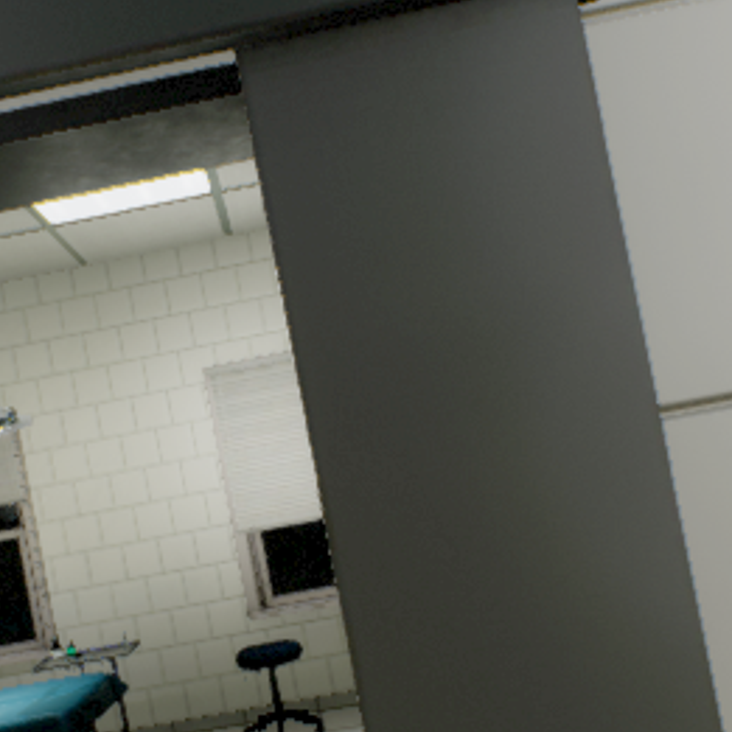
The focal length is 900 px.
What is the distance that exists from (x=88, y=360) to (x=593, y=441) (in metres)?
5.43

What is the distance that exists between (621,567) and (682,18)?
0.68 metres

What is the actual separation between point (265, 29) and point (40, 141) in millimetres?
320

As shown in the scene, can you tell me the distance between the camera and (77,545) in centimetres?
588

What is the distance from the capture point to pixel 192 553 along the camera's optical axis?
5.94 m

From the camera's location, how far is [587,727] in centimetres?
104

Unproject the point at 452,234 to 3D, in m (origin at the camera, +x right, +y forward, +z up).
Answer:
(0.09, 1.10, 0.15)

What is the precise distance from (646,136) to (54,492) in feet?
17.9

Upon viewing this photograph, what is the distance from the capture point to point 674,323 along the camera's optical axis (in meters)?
1.19

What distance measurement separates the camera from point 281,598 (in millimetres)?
6060

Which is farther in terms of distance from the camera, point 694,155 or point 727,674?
point 694,155

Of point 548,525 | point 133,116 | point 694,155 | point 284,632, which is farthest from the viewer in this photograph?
point 284,632

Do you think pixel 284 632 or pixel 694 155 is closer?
pixel 694 155

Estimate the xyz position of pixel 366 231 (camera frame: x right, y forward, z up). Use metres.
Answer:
(-0.01, 1.09, 0.15)

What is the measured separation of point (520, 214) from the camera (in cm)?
111

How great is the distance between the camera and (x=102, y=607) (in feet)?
19.2

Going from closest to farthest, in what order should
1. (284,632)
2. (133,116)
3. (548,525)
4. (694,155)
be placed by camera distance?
(548,525) < (133,116) < (694,155) < (284,632)

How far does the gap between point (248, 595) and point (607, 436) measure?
17.0 feet

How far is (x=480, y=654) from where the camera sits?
3.41 feet

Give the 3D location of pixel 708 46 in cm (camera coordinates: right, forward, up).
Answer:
(41, 123, 38)

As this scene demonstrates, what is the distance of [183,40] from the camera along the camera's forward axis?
1.05m

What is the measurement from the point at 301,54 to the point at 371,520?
0.56m

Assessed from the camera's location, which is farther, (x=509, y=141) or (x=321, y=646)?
(x=321, y=646)
